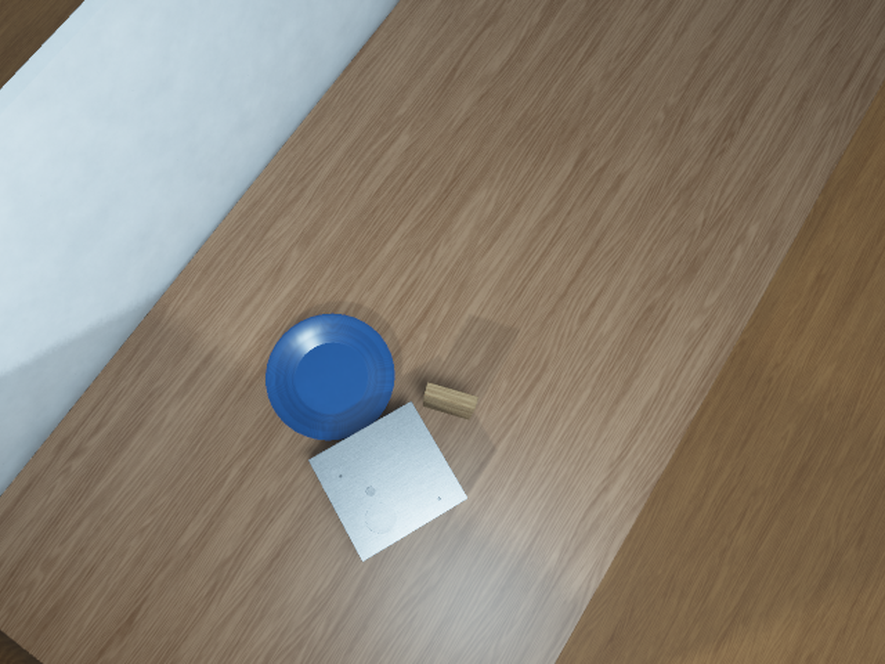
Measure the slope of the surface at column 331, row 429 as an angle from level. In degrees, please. approximately 25 degrees
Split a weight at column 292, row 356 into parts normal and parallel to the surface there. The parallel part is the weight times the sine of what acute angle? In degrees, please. approximately 23 degrees
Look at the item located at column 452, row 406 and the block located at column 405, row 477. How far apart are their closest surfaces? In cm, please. approximately 1.8 cm
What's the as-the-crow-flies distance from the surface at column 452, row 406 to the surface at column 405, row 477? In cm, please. approximately 12.6 cm
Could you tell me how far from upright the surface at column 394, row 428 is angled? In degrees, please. approximately 90 degrees
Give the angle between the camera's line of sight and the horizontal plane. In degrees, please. approximately 75 degrees
